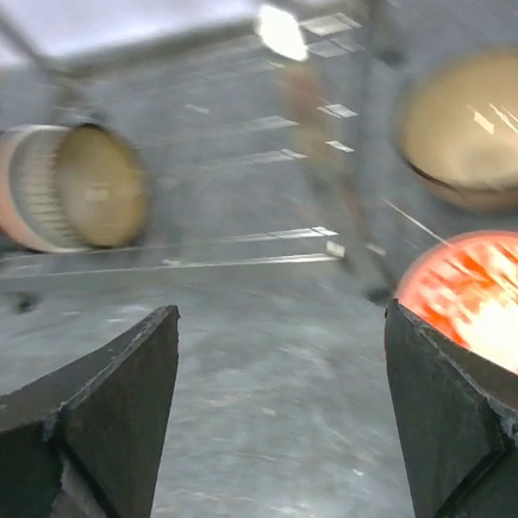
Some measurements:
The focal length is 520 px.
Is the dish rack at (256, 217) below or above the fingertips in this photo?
The dish rack at (256, 217) appears above the fingertips in the photo.
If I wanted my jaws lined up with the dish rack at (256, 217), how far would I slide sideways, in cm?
Around 2.7cm left.
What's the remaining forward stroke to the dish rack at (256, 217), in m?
About 0.255m along the axis.
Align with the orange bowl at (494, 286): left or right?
I'd say right.
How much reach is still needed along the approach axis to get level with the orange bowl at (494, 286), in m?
Still 0.117m.
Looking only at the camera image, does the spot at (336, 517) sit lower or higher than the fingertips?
The spot at (336, 517) is lower in the camera image.
